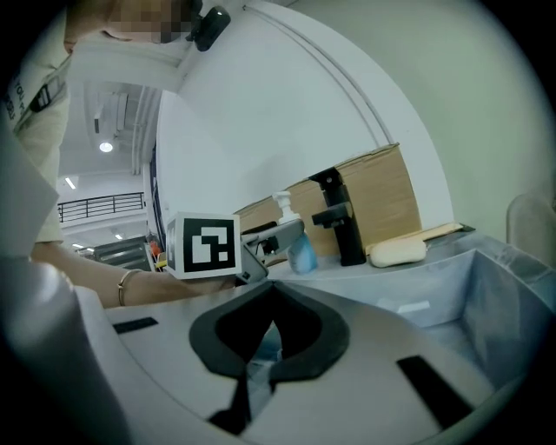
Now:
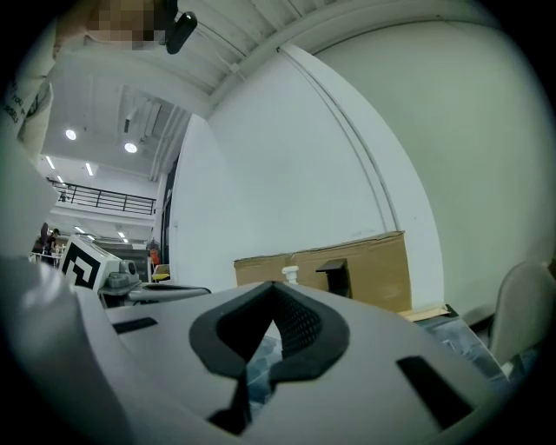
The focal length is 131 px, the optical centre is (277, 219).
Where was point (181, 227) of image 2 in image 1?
[172, 207]
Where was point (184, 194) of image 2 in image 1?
[168, 173]
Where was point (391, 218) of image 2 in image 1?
[382, 135]
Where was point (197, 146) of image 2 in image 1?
[173, 121]
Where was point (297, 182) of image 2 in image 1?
[280, 120]
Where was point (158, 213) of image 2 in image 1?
[149, 205]
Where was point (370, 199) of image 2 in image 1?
[358, 121]
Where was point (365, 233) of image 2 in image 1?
[358, 155]
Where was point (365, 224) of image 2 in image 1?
[356, 146]
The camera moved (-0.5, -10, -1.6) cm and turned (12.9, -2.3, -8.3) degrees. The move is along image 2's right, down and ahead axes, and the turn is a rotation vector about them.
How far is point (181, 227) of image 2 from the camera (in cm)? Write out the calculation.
Same point in image 1: (172, 207)
Lens distortion: too large to triangulate
Estimated depth ≈ 129.9 cm
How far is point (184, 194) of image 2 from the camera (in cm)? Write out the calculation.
Same point in image 1: (168, 173)
Lens distortion: too large to triangulate
Estimated depth ≈ 136.0 cm
